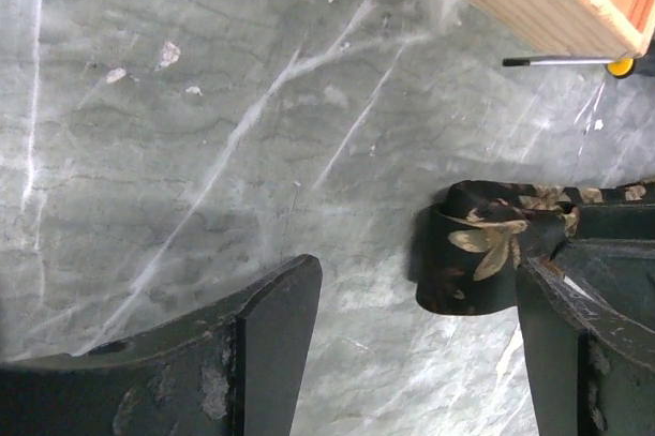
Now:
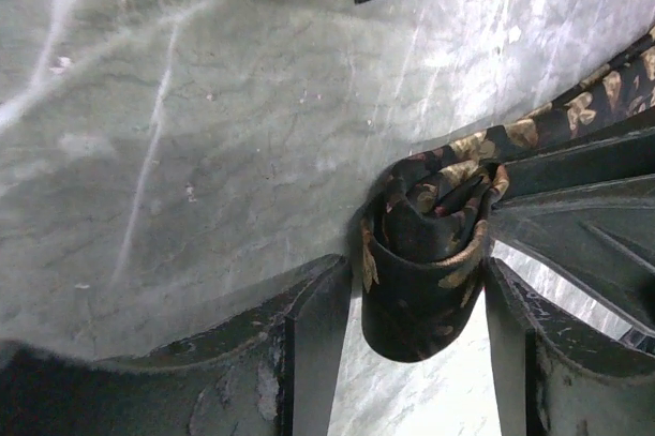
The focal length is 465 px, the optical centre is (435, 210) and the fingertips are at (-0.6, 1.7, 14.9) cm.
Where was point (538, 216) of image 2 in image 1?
[609, 259]
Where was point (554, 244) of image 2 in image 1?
[619, 291]
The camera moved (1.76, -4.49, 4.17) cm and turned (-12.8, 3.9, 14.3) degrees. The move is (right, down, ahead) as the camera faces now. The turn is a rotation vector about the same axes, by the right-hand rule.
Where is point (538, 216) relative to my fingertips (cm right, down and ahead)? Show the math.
In image 1: (609, 259)
Lens distortion: small
Corrected for the turn = (609, 259) rotated by (12.8, -3.9, -14.3) degrees = (569, 116)
Shift in y = 116 − 216 = -100 px
Pixels from centre = 116 − 210 = -94 px
Depth = (focal length × move down − pixels from centre × move ahead) / shift = (465 × (-4.49) − (-94) × 4.17) / (-100) = (-2087.85 − (-391.98)) / (-100) = -1695.87 / (-100) = 17.0 cm
Right of the camera = (x − centre x) × depth / focal length = (538 − 435) × 17.0 / 465 = 3.8 cm
Down from the camera = (y − centre y) × depth / focal length = (216 − 210) × 17.0 / 465 = 0.2 cm
Offset = (right, down, depth) − fingertips = (3.8, 0.2, 17.0) − (-0.6, 1.7, 14.9) = (4.4, -1.5, 2.1) cm
Between the fingers? no
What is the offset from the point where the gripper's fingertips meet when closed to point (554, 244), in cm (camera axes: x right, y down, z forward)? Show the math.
In image 1: (619, 291)
Lens distortion: small
Corrected for the turn = (619, 291) rotated by (12.8, -3.9, -14.3) degrees = (584, 144)
Shift in y = 144 − 244 = -100 px
Pixels from centre = 144 − 210 = -66 px
Depth = (focal length × move down − pixels from centre × move ahead) / shift = (465 × (-4.49) − (-66) × 4.17) / (-100) = (-2087.85 − (-275.22)) / (-100) = -1812.63 / (-100) = 18.1 cm
Right of the camera = (x − centre x) × depth / focal length = (554 − 435) × 18.1 / 465 = 4.6 cm
Down from the camera = (y − centre y) × depth / focal length = (244 − 210) × 18.1 / 465 = 1.3 cm
Offset = (right, down, depth) − fingertips = (4.6, 1.3, 18.1) − (-0.6, 1.7, 14.9) = (5.2, -0.4, 3.2) cm
Between the fingers? no
